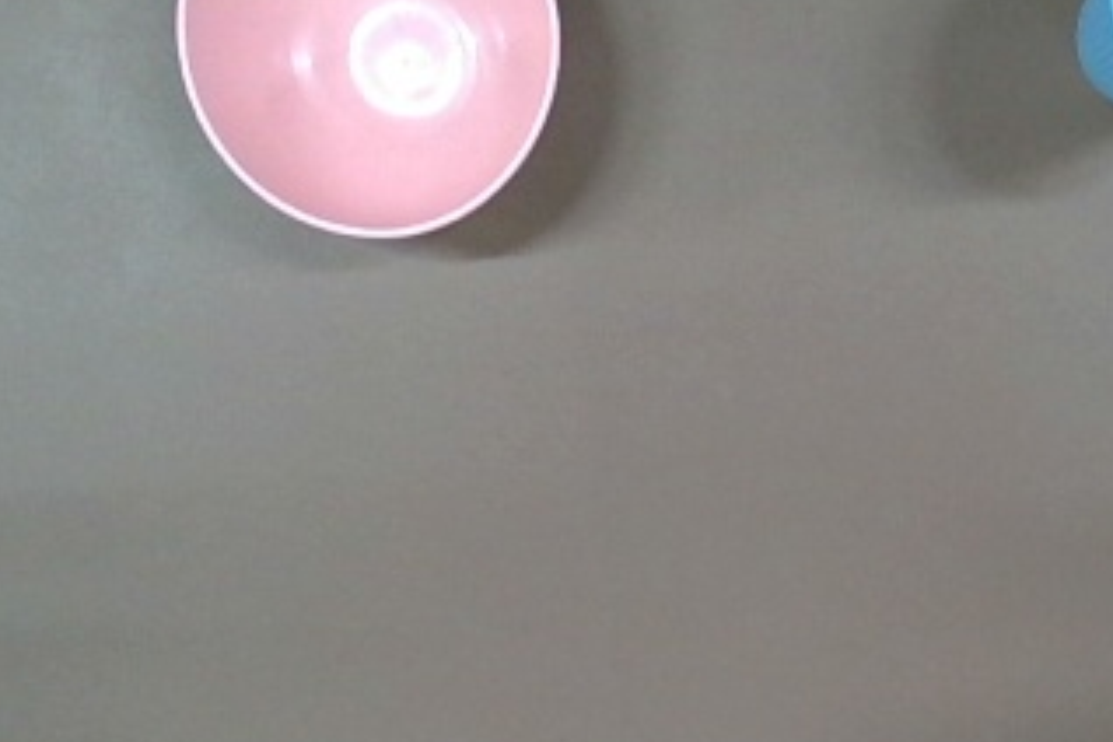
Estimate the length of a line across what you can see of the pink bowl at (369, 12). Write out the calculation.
Actual size ≈ 13.4 cm
Edges: (180, 33), (558, 33)
Size in pixels = 558 - 180 = 378 px
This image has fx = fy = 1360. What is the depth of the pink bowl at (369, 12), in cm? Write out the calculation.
Distance = focal length · actual size / size in pixels = 1360 · 13.4 / 378 = 48.2 cm
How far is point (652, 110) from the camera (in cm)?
52.4
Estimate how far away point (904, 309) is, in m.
0.537
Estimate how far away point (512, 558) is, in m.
0.565
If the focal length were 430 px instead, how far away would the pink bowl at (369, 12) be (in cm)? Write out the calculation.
Distance = focal length · actual size / size in pixels = 430 · 13.4 / 378 = 15.2 cm
